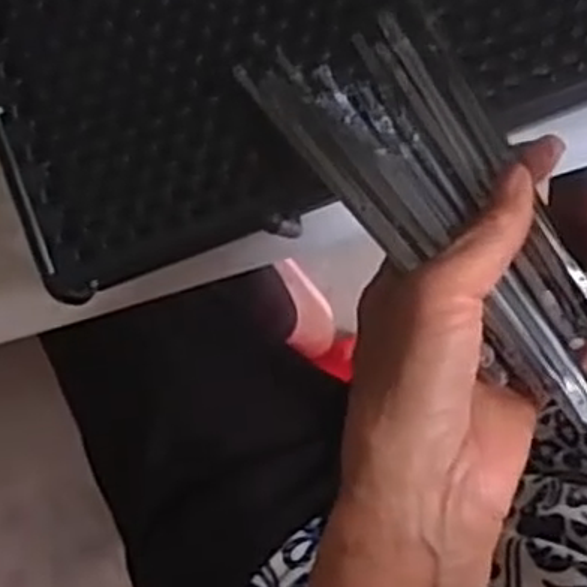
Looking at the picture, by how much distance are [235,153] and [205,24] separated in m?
0.053

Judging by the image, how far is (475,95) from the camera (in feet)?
1.179

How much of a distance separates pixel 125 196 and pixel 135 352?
0.495ft

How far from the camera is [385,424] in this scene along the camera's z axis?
30.1 cm

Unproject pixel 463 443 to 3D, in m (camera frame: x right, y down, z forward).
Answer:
(0.053, 0.047, 0.305)

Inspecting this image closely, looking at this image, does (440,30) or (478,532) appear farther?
(440,30)

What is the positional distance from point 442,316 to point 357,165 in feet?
0.233

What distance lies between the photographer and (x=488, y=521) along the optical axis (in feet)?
1.000

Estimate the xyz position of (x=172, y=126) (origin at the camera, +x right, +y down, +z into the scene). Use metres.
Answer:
(-0.047, -0.065, 0.378)

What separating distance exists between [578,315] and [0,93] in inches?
9.46

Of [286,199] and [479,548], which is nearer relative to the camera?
[479,548]

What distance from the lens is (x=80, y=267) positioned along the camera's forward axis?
0.397m

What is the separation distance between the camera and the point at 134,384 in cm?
52.5

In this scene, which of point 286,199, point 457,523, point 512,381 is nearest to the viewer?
point 457,523

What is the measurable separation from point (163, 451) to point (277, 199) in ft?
0.650

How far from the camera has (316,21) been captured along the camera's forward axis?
0.374 m

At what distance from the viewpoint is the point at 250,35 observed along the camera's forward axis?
378mm

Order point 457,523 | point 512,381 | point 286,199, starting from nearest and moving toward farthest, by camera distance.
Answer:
point 457,523
point 512,381
point 286,199

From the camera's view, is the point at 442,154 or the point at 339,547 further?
the point at 442,154

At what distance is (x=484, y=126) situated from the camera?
357 millimetres

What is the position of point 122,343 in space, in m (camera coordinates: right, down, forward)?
(-0.090, 0.026, 0.521)

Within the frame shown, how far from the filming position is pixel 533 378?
33.6 cm

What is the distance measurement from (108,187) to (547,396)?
186 mm
